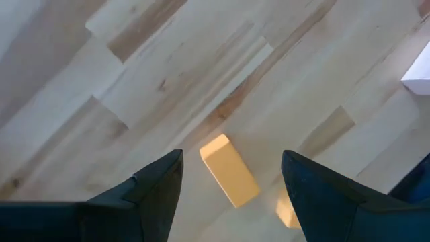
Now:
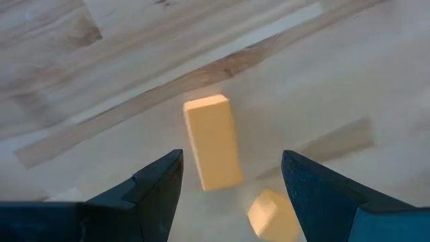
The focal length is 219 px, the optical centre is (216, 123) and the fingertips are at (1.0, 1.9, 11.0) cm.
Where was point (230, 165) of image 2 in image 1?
[248, 184]
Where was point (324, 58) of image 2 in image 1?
[289, 78]
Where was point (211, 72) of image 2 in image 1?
[210, 122]
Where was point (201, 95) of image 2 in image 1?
[209, 140]
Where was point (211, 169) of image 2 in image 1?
[236, 192]
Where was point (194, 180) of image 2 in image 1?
[226, 202]
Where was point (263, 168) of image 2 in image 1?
[274, 174]
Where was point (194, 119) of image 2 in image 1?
[210, 159]
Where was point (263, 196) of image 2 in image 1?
[283, 195]
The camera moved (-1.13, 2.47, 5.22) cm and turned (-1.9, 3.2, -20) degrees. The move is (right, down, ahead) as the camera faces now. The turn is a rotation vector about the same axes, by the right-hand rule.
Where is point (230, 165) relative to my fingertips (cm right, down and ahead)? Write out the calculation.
Match in image 1: (248, 184)
Lens distortion: small, but the shift is too small to rely on once the turn is undone
Depth: about 14.7 cm
Right of the camera = (x - centre x) * depth / focal length = (230 - 216) * 14.7 / 219 = 0.9 cm
Down from the camera = (y - centre y) * depth / focal length = (165 - 123) * 14.7 / 219 = 2.8 cm
Offset = (right, down, depth) - fingertips = (0.9, 2.8, 14.7) - (1.0, 1.9, 11.0) = (-0.1, 0.9, 3.7) cm
Is that point where the fingertips would close? no
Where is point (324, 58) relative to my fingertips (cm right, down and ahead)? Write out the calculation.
Match in image 1: (289, 78)
Lens distortion: small
Corrected for the turn = (289, 78) rotated by (1.9, -3.2, 20) degrees = (288, 97)
Parallax in y = 97 - 58 = 39 px
Pixels from centre = 97 - 123 = -26 px
Depth = (focal length * move down - pixels from centre * move ahead) / parallax = (219 * 2.47 - (-26) * 5.22) / 39 = (540.93 - (-135.72)) / 39 = 676.65 / 39 = 17.3 cm
Right of the camera = (x - centre x) * depth / focal length = (324 - 216) * 17.3 / 219 = 8.5 cm
Down from the camera = (y - centre y) * depth / focal length = (58 - 123) * 17.3 / 219 = -5.1 cm
Offset = (right, down, depth) - fingertips = (8.5, -5.1, 17.3) - (1.0, 1.9, 11.0) = (7.5, -7.0, 6.3) cm
Is that point where the fingertips would close? no
